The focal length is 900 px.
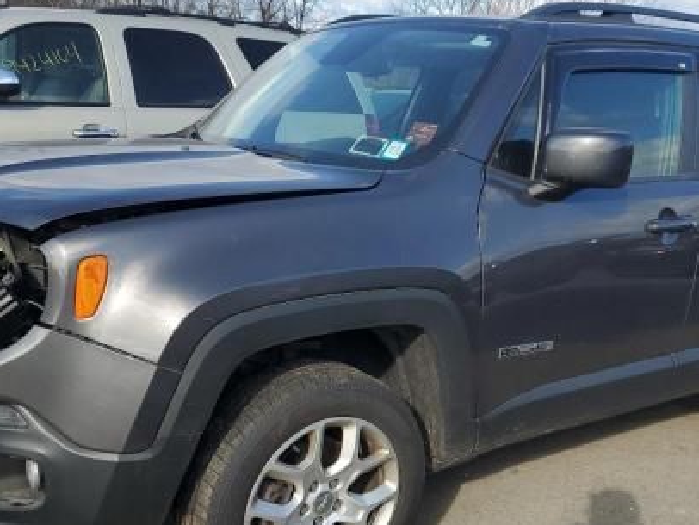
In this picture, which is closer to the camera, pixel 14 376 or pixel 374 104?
pixel 14 376

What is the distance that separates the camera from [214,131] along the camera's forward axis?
3857mm

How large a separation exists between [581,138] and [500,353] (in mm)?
754

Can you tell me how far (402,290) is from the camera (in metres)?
2.73

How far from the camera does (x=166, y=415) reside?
2.36 metres

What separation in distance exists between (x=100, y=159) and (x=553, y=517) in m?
2.21

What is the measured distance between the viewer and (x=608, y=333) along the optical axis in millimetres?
3390

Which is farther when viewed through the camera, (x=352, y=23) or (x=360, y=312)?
(x=352, y=23)

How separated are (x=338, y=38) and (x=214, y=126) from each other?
2.12 feet

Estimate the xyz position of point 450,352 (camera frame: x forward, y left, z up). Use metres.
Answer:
(2.88, -0.32, -0.29)

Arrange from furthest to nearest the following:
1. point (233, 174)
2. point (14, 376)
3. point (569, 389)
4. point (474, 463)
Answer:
point (474, 463)
point (569, 389)
point (233, 174)
point (14, 376)

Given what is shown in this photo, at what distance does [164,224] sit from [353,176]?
0.71 m

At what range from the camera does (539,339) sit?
314 centimetres

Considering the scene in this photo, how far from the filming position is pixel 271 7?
27.6m

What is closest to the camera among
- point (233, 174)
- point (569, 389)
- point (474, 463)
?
point (233, 174)

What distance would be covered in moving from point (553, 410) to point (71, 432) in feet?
5.82

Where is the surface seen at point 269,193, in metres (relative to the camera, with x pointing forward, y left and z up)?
(2.60, 0.23, 0.19)

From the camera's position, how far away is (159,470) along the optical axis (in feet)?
7.86

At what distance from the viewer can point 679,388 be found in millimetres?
3834

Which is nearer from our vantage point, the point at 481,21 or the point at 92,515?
the point at 92,515

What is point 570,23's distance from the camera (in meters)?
3.41

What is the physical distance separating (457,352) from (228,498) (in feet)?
2.86

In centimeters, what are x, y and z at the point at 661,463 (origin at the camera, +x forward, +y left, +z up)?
(419, -148, -95)
